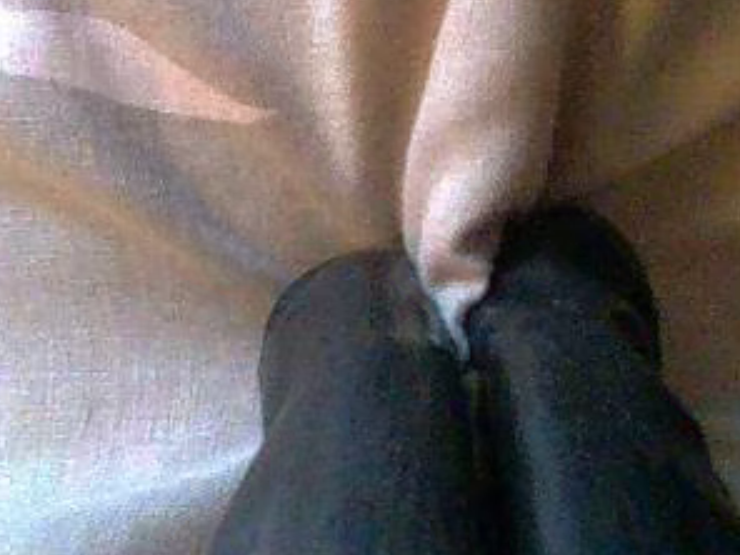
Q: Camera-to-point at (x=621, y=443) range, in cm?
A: 6.2
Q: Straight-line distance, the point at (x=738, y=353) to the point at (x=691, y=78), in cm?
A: 2.9
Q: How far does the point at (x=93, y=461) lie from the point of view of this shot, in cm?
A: 9.1
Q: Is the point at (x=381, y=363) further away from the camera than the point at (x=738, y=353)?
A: nope
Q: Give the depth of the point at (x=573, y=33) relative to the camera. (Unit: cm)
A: 7.9
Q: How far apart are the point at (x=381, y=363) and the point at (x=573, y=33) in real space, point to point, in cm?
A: 3.1
